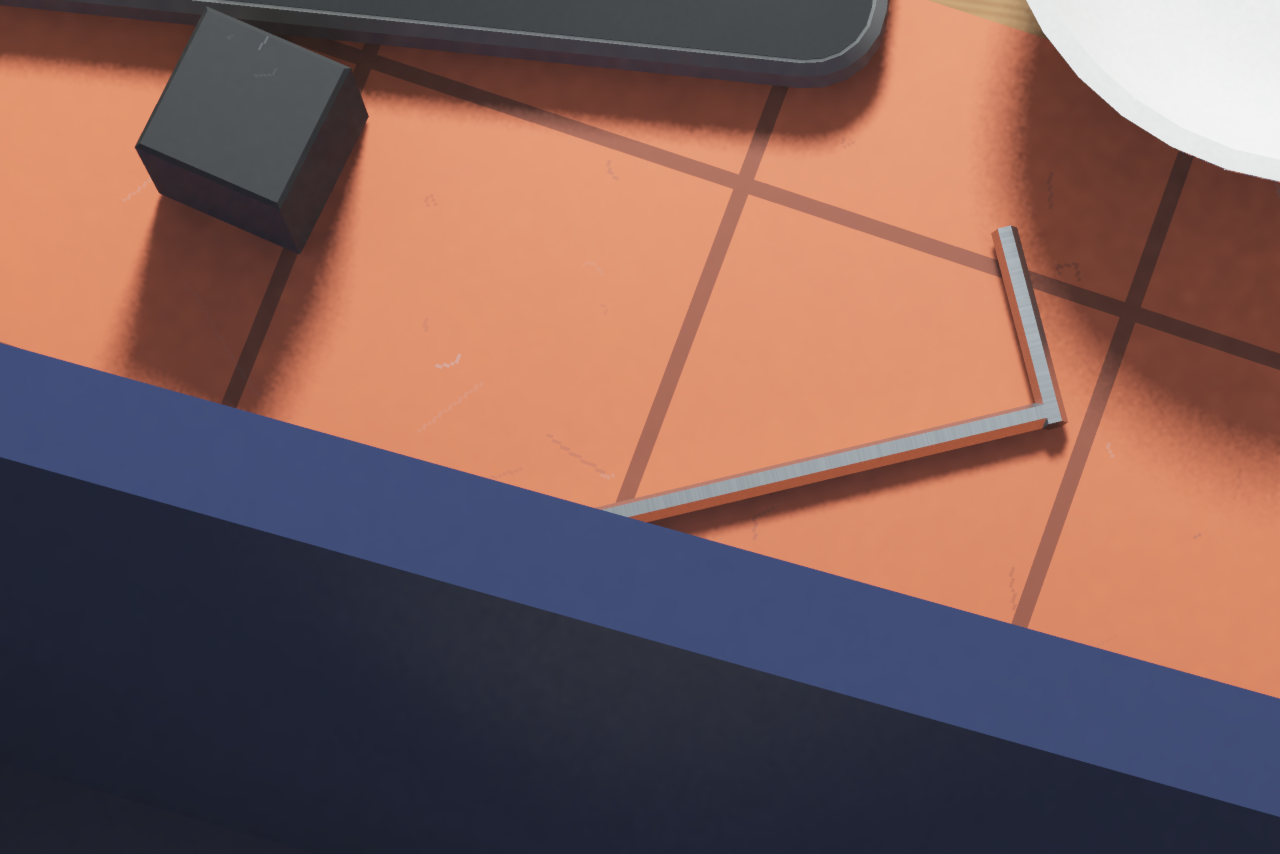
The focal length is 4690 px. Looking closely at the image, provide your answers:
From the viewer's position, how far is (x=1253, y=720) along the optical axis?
0.413 metres

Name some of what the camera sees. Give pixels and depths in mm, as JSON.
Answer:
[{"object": "hex key", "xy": [900, 445], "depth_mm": 645}]

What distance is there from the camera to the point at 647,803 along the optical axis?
0.508 m

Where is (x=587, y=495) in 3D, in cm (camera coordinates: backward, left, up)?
(-64.9, 0.7, -0.9)

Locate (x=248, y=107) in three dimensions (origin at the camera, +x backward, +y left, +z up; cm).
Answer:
(-64.3, 5.4, 4.4)

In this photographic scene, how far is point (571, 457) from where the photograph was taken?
0.651m

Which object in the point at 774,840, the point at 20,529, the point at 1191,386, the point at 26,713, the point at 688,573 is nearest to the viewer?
the point at 688,573

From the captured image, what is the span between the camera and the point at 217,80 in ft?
2.113

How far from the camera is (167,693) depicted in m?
0.535

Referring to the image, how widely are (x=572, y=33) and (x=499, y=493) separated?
0.797ft

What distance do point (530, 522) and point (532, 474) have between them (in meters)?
0.229

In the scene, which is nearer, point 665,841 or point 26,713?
point 665,841

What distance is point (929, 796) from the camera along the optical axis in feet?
1.485

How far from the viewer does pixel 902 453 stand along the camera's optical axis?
645 millimetres

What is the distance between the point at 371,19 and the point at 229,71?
26 millimetres

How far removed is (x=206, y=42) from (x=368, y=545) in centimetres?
23.5

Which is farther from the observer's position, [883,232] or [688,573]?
[883,232]

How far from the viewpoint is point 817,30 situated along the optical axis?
0.655 metres
